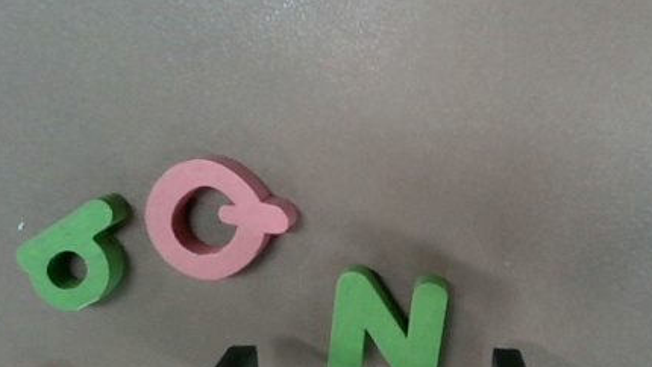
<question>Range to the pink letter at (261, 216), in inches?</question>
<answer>Roughly 6.1in.</answer>
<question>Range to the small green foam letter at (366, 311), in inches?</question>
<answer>Roughly 6.2in.</answer>
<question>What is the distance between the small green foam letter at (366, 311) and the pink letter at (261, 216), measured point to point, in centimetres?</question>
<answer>Approximately 3.8cm.</answer>
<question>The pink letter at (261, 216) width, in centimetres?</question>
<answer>Probably around 3.3cm.</answer>
